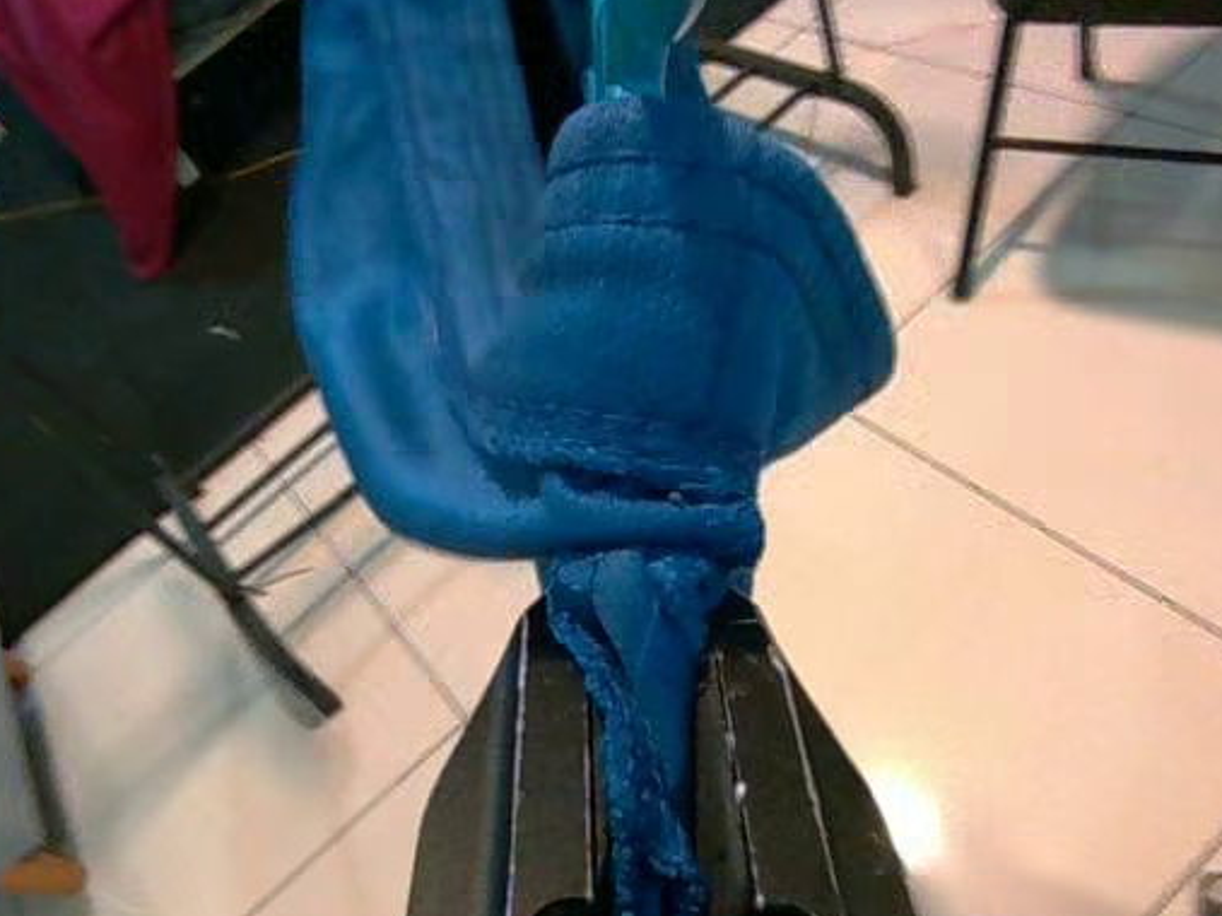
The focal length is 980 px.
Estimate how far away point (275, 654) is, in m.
1.026
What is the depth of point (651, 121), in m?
0.091
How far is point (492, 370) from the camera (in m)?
0.103
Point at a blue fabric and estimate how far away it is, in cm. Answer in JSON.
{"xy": [570, 350], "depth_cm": 9.3}
